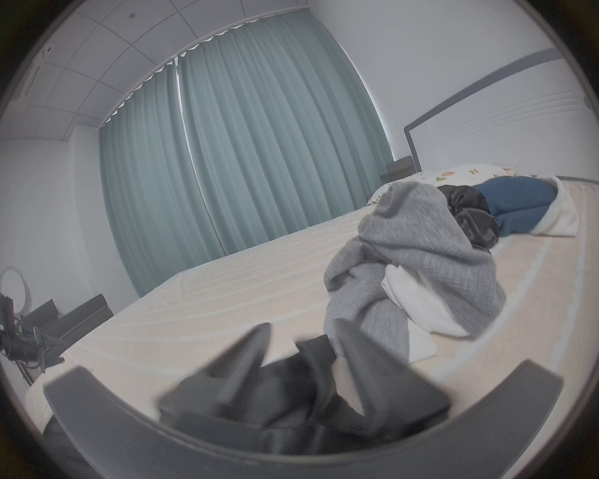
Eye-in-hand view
point-to-point distance the surface at [241, 170]–the surface at [322, 142] (meters): 0.713
Euclidean the surface at [211, 112]–the surface at [246, 145] (meters): 0.522
real distance the surface at [289, 93] to the surface at [362, 108] (meters): 0.658
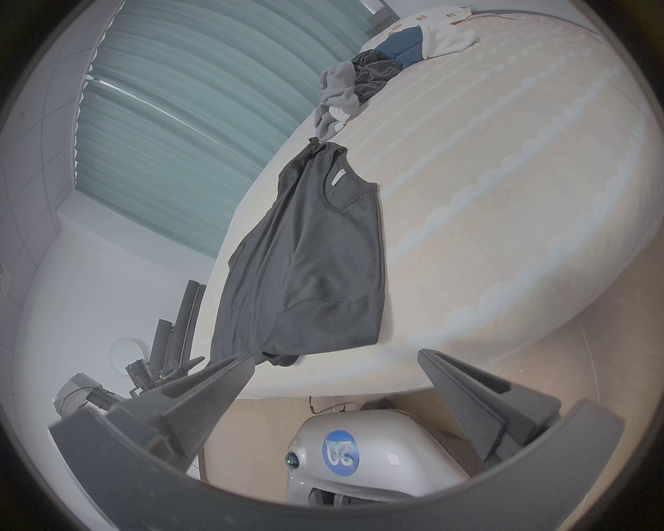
point-to-point distance the surface at [197, 163]–the surface at [462, 303] (meters): 2.159
Euclidean the surface at [267, 228]–the surface at [341, 246] (meters): 0.293
real distance the surface at [365, 304] to the surface at [467, 357] (meters): 0.090
